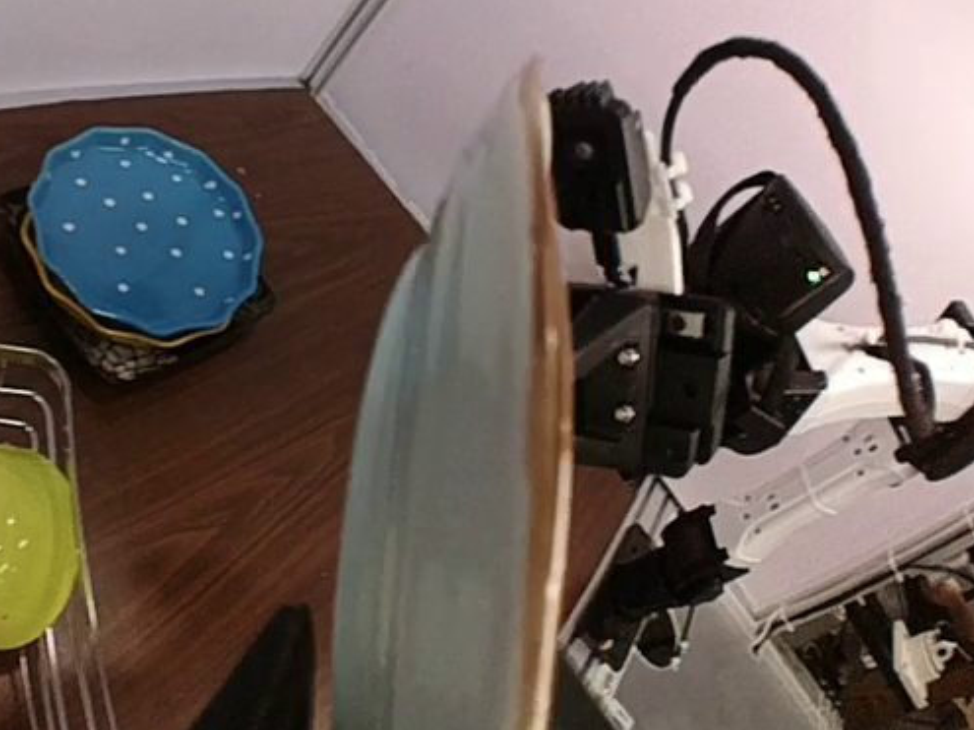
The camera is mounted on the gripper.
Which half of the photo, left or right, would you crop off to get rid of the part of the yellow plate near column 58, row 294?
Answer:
left
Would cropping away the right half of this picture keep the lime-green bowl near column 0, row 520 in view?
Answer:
yes
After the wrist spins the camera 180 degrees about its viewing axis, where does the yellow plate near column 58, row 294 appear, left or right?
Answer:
right
